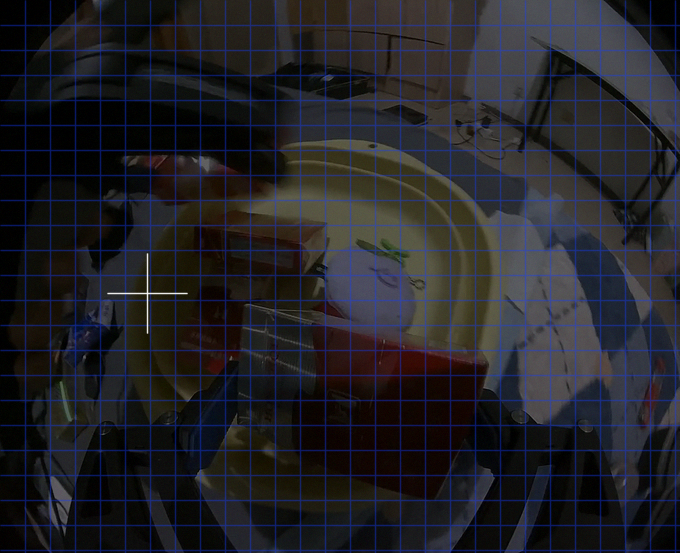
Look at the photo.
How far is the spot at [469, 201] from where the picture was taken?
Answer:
around 23.4 centimeters
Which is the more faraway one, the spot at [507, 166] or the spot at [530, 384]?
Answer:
the spot at [507, 166]
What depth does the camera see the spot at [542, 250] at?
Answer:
around 23.6 centimeters
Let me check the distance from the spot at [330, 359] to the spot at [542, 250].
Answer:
around 28.2 centimeters
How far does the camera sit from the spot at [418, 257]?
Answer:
around 23.5 centimeters
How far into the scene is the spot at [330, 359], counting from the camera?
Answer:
around 8.5 centimeters
